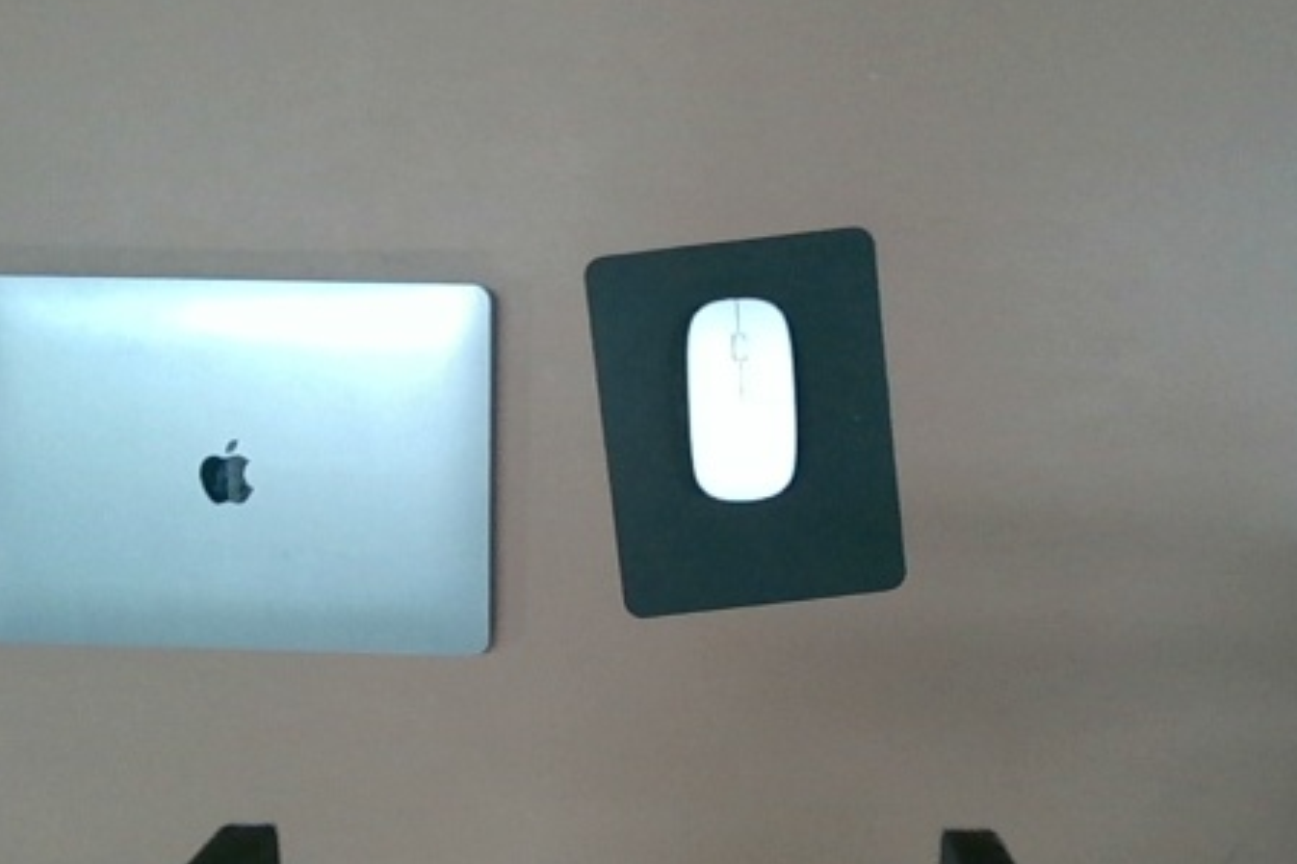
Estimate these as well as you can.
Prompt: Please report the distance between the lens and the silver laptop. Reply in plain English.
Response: The depth of the silver laptop is 63.7 cm.

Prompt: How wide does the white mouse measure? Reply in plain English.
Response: Edge to edge, the white mouse spans 5.9 cm.

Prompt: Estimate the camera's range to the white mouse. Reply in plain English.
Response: From the viewpoint of this photo, the white mouse is 61.8 cm away.

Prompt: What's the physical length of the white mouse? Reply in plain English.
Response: At full length, the white mouse measures close to 11.3 cm.

